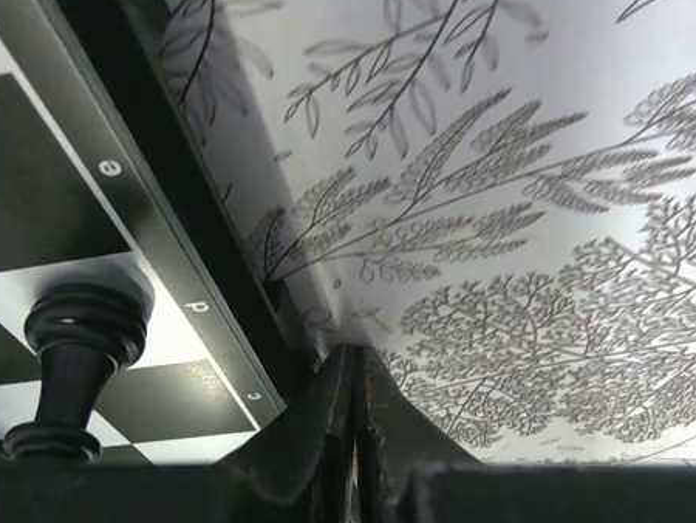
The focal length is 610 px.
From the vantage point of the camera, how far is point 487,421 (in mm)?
177

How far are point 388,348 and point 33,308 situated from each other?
78 millimetres

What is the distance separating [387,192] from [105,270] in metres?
0.054

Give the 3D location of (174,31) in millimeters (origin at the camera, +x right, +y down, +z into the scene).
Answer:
(-25, -32, 87)

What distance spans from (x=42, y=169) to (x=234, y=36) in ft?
0.123

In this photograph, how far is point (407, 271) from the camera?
126mm

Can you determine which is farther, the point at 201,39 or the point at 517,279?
the point at 517,279

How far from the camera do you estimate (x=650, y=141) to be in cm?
10.2

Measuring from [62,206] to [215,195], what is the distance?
0.025 metres

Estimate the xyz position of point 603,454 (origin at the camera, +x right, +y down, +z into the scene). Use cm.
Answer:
(8.5, 6.4, 19.5)

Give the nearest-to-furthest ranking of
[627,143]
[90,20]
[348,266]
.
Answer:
1. [90,20]
2. [627,143]
3. [348,266]

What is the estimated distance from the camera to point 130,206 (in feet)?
0.320

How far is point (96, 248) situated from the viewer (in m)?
0.109

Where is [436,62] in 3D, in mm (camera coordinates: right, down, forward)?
(13, -29, 91)

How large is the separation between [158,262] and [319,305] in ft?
0.132

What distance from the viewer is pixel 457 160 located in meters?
0.105

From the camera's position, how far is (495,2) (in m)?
0.084

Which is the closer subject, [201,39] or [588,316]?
[201,39]

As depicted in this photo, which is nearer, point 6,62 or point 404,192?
point 6,62

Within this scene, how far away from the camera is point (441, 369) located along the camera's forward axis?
0.155 m

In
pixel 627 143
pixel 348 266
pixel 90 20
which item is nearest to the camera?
pixel 90 20

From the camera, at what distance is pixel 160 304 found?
0.112m

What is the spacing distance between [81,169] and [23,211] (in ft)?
0.057
